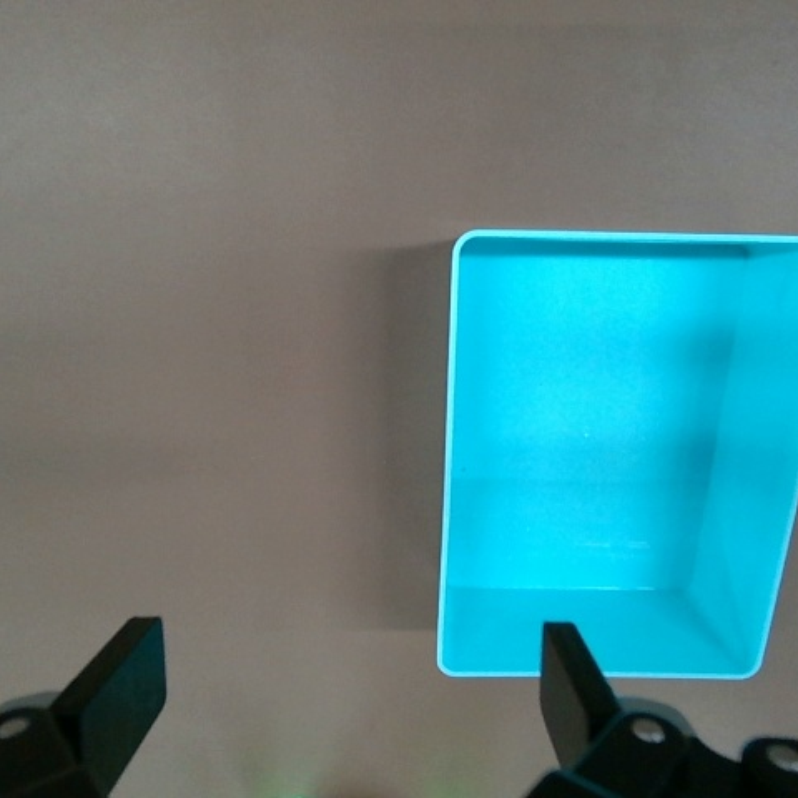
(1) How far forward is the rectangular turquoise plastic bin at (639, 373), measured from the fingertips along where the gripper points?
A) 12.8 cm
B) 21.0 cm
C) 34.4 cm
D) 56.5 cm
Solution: C
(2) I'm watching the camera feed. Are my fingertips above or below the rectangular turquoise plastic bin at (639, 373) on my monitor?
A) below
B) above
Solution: A
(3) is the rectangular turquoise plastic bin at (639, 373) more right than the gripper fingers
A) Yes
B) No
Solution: A
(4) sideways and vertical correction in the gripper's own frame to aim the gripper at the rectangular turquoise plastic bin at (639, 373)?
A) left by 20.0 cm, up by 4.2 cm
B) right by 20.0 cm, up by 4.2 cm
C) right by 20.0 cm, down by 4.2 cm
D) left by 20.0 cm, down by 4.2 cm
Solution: B
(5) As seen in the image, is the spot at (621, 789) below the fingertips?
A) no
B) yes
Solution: B
